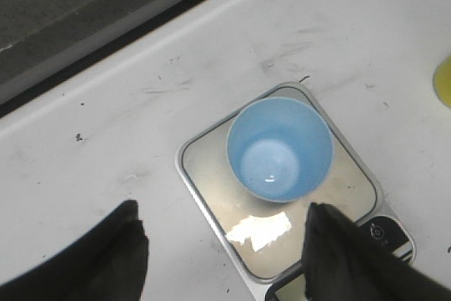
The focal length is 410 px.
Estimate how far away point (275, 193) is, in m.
0.35
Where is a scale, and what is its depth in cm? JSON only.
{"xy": [261, 233], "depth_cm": 34.7}
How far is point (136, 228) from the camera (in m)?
0.11
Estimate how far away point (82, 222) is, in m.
0.39
